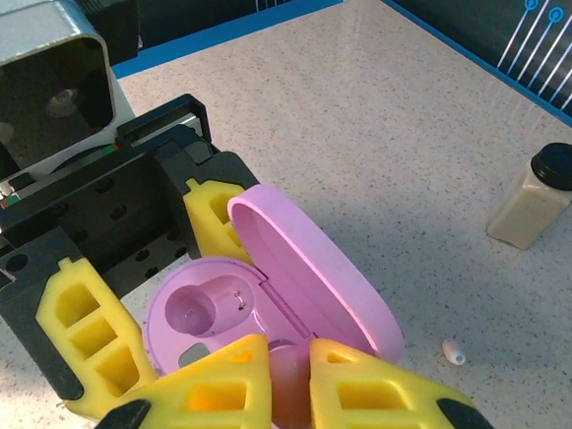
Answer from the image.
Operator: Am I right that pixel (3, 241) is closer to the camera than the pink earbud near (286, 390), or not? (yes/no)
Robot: No.
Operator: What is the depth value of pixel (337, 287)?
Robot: The camera is 8.2 centimetres from pixel (337, 287).
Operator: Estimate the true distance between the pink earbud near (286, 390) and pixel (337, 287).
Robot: Somewhere around 2.4 centimetres.
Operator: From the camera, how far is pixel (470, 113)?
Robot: Maybe 50.2 centimetres.
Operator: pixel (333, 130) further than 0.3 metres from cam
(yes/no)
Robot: Yes.
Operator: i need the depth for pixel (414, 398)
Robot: Approximately 6.4 centimetres.
